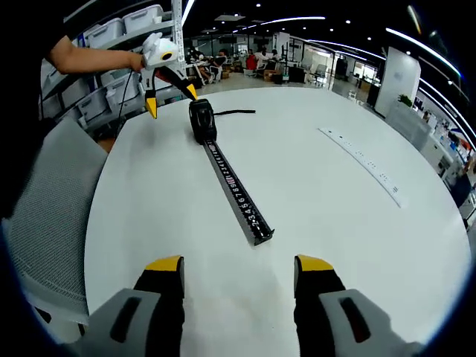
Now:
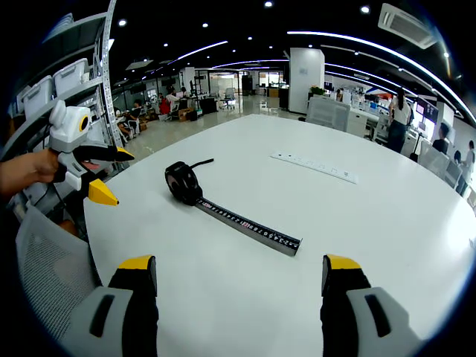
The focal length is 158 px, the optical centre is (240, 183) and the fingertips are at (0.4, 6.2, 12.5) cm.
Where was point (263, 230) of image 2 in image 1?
[242, 195]
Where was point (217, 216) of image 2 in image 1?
[212, 161]
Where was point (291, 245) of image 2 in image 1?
[258, 230]
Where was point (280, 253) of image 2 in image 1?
[243, 233]
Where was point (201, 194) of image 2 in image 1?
[214, 136]
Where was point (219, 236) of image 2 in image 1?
[202, 183]
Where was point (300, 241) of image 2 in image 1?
[271, 232]
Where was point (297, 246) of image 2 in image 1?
[266, 237]
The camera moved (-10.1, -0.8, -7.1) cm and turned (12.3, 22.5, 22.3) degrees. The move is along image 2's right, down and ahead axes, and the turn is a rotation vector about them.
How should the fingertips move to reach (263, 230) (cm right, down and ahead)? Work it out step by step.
In image 1: (242, 195)
Lens distortion: small
Without the rotation = (242, 195) rotated by (-12.3, -22.5, -22.3) degrees = (189, 243)
Parallax in x = 189 - 263 = -74 px
Pixels from centre = 189 - 240 = -51 px
Depth = (focal length · move right - pixels from centre · move ahead) / parallax = (158 · (-10.1) - (-51) · (-7.1)) / (-74) = (-1595.8 - 362.1) / (-74) = -1957.9 / (-74) = 26.5 cm
Right of the camera ≈ 4.0 cm
Down from the camera ≈ 8.1 cm
From the fingertips = (right, down, depth) - fingertips = (4.0, 8.1, 26.5) - (0.4, 6.2, 12.5) = (3.6, 1.9, 14.0) cm
Is that point where the fingertips would close? no
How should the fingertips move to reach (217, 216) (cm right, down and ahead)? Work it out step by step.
In image 1: (212, 161)
Lens distortion: small
Without the rotation = (212, 161) rotated by (-12.3, -22.5, -22.3) degrees = (140, 222)
Parallax in x = 140 - 217 = -77 px
Pixels from centre = 140 - 240 = -100 px
Depth = (focal length · move right - pixels from centre · move ahead) / parallax = (158 · (-10.1) - (-100) · (-7.1)) / (-77) = (-1595.8 - 710) / (-77) = -2305.8 / (-77) = 29.9 cm
Right of the camera ≈ -4.5 cm
Down from the camera ≈ 6.4 cm
From the fingertips = (right, down, depth) - fingertips = (-4.5, 6.4, 29.9) - (0.4, 6.2, 12.5) = (-4.9, 0.2, 17.4) cm
Is that point where the fingertips would close? no
